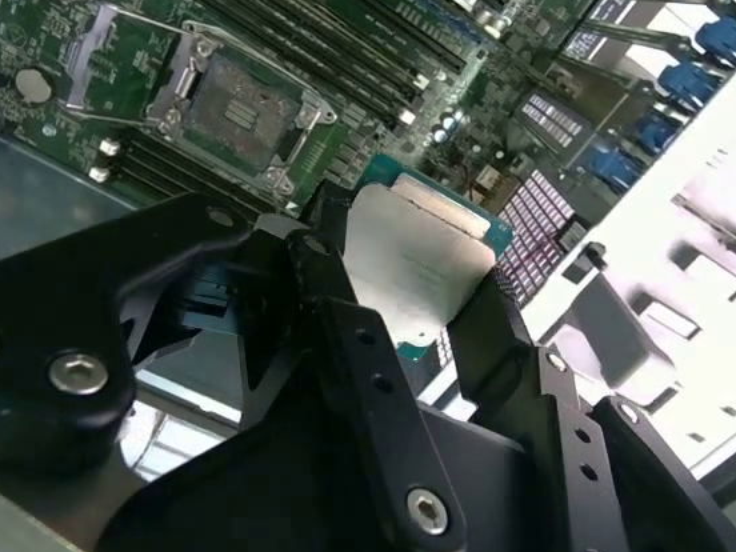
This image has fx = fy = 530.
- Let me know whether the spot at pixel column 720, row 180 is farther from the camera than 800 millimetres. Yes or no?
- No.
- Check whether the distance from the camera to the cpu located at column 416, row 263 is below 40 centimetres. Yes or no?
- Yes.
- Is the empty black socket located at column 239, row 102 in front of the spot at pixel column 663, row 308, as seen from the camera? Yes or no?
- Yes.
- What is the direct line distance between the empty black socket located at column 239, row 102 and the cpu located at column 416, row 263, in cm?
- 22.8 centimetres or so.
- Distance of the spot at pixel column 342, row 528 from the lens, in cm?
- The camera is 6.6 centimetres from the spot at pixel column 342, row 528.
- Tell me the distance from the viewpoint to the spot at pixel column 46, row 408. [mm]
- 57 millimetres from the camera.
